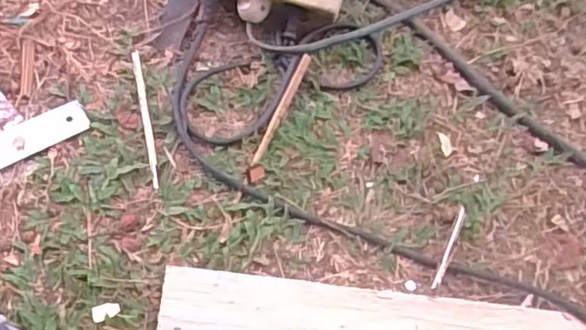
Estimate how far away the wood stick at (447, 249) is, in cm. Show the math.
Endpoints: (464, 207), (434, 290)
True size ~ 7.9 cm
Size in pixels = sqrt((464 - 434)**2 + (290 - 207)**2) = 88 px
Focal length ~ 590 px
Distance = focal length * true size / size in pixels = 590 * 7.9 / 88 = 53.0 cm
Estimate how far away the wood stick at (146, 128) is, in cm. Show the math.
Endpoints: (134, 51), (158, 189)
True size ~ 13.9 cm
Size in pixels = sqrt((158 - 134)**2 + (189 - 51)**2) = 140 px
Distance = focal length * true size / size in pixels = 590 * 13.9 / 140 = 58.6 cm
